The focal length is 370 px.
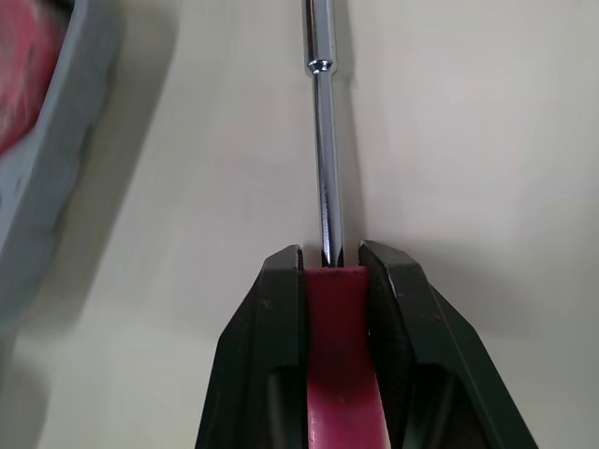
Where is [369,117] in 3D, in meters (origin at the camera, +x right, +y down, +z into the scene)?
(0.019, -0.030, 0.100)

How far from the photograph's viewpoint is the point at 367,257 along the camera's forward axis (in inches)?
3.57

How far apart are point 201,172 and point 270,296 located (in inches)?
2.08

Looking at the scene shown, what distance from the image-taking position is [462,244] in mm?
94

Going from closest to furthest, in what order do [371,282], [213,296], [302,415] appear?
[302,415], [371,282], [213,296]

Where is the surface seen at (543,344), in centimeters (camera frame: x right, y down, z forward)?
(6.0, 2.9, 9.0)

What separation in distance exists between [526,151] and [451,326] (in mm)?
56

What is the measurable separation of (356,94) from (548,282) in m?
0.069

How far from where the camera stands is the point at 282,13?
0.351ft

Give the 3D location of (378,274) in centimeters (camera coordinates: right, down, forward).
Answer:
(1.7, 1.0, 8.1)

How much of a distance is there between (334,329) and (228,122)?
66 mm

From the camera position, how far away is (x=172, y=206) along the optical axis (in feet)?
0.360

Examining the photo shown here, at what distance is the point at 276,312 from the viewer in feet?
0.224

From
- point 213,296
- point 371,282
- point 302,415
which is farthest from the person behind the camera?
point 213,296

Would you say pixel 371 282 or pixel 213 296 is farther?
pixel 213 296

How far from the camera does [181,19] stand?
11.2cm

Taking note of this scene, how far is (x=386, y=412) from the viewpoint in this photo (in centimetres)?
7.5

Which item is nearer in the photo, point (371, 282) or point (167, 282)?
point (371, 282)

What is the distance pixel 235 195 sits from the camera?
0.349 ft

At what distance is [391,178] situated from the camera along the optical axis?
0.320 ft

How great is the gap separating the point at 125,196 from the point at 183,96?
0.035 m
